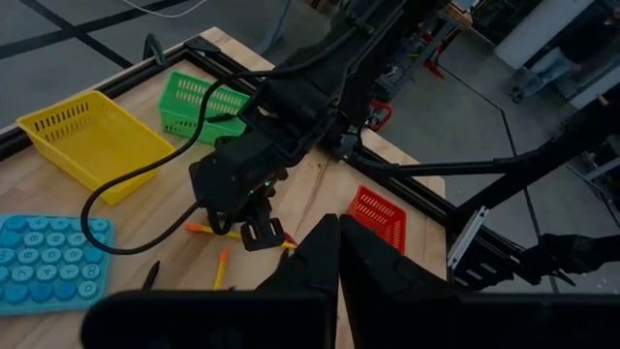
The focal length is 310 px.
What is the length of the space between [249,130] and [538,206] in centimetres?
373.1

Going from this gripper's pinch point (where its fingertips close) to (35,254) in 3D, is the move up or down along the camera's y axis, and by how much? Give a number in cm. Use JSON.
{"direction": "down", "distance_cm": 6.4}

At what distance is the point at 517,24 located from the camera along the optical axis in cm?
527.4

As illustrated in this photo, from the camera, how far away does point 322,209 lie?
24.02 inches

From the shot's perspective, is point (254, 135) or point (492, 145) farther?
point (492, 145)

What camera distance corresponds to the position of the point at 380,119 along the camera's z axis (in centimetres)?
243.7

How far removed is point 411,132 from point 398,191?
7.483ft

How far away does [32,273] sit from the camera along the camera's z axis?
1.059 ft

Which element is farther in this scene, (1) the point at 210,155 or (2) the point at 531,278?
(2) the point at 531,278

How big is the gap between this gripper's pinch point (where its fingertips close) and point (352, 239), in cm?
2.6

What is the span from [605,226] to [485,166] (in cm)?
452.8

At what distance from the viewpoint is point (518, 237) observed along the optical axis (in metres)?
2.667

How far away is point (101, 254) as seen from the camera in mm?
364

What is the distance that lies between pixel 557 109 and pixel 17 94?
23.086 feet

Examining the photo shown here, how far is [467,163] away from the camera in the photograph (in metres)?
0.652

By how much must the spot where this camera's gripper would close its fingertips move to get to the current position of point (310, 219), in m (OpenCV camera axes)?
(-0.013, 0.059, 0.472)

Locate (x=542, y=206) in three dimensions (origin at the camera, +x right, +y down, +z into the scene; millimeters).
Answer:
(2429, 300, 3266)

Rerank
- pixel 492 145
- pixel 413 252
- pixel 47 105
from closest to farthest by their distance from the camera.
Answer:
pixel 413 252, pixel 47 105, pixel 492 145

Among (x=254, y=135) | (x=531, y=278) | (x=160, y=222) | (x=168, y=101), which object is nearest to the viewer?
(x=254, y=135)

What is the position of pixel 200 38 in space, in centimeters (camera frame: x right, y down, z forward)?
(-25.9, -32.2, 72.2)

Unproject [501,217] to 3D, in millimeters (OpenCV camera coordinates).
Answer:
(1667, 354, 2742)

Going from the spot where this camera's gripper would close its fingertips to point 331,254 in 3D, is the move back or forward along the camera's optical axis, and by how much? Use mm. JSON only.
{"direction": "back", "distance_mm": 35}

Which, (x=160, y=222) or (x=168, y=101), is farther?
(x=168, y=101)

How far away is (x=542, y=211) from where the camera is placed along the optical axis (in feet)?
10.397

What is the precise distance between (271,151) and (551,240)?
772mm

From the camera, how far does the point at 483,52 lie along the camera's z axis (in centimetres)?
569.3

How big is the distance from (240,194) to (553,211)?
157.78 inches
